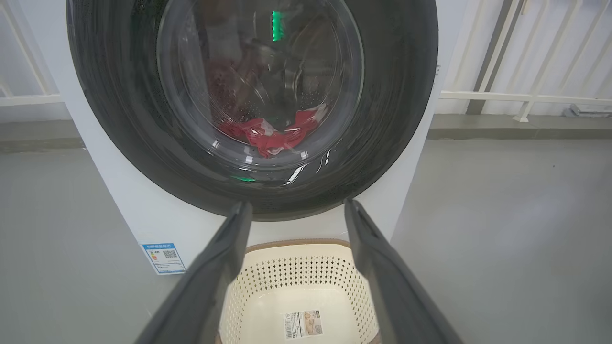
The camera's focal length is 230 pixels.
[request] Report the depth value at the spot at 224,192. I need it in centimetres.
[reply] About 42.4 cm.
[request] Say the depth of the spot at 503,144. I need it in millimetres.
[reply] About 1270 mm.
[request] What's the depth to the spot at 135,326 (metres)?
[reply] About 0.442 m.
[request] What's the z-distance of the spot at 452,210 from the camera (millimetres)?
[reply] About 821 mm.
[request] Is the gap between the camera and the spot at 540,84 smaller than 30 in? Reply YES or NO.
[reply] NO.
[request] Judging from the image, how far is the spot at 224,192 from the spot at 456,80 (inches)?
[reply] About 55.3 in.
